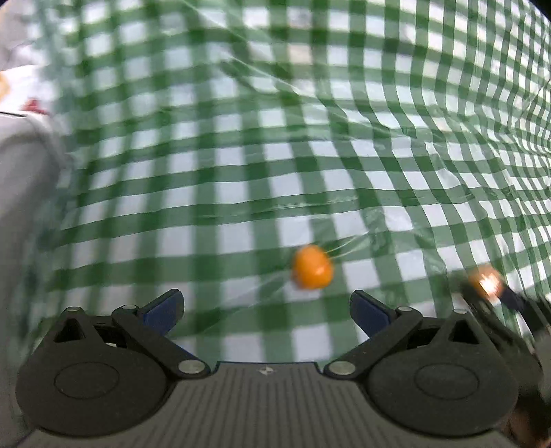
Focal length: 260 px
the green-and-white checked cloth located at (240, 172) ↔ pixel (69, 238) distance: 0.23 metres
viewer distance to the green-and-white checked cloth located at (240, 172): 0.30 metres
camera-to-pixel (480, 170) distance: 0.31 metres
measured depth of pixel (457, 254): 0.24 metres
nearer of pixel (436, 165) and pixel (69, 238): pixel (69, 238)
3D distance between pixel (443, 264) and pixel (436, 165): 0.16 metres
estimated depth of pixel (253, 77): 0.31 metres
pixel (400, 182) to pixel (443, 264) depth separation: 0.06 metres
